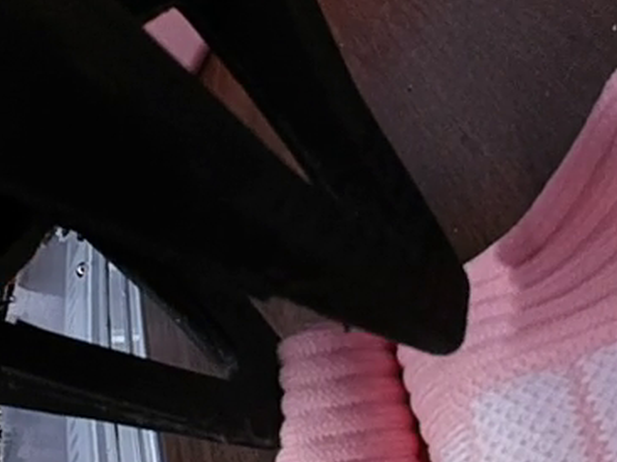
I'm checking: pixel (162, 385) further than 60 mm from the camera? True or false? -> True
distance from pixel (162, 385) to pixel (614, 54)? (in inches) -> 3.6 in
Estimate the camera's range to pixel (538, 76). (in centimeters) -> 9.7 cm
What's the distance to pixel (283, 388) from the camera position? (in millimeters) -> 95 mm
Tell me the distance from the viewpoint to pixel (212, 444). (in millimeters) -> 164 mm
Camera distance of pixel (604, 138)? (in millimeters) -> 72 mm
